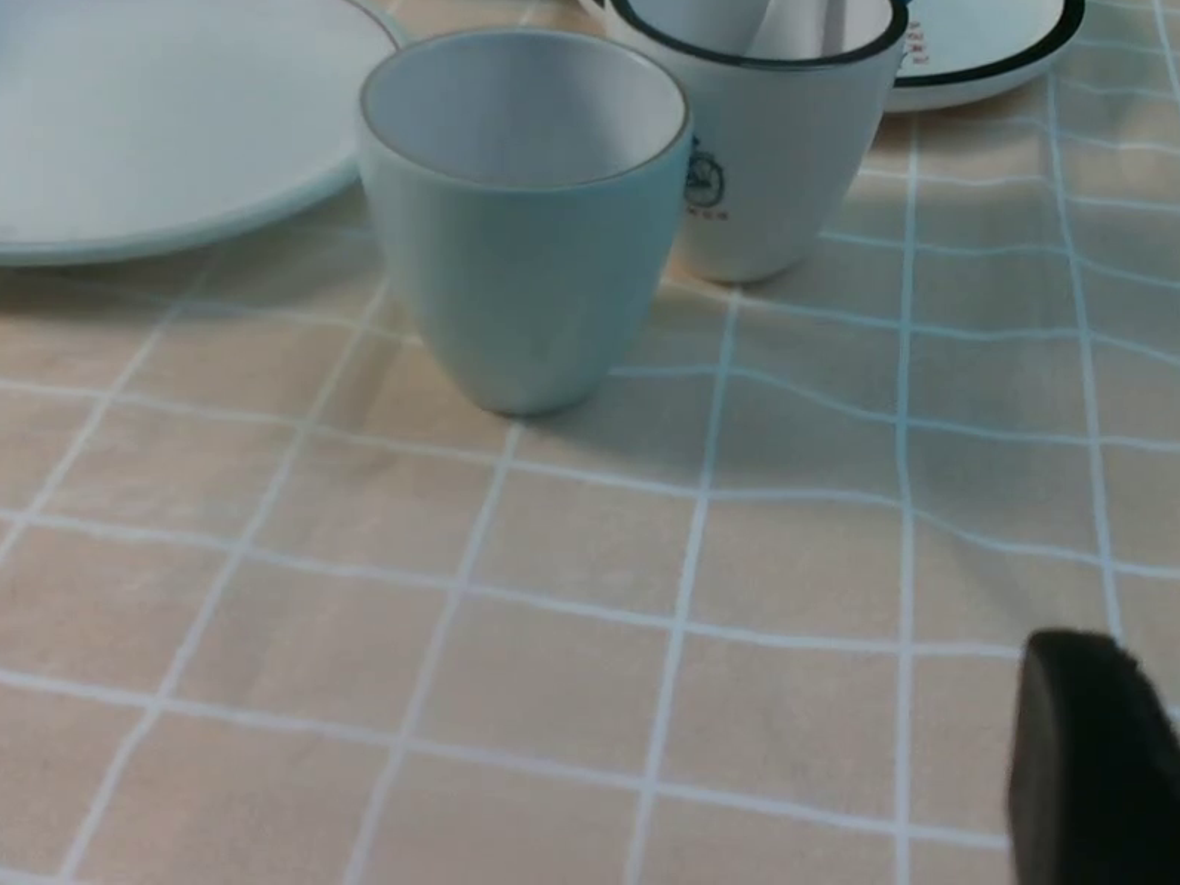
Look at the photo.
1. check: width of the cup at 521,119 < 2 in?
Nope
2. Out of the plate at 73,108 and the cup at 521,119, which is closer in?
The cup
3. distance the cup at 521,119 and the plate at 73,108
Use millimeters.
About 167 mm
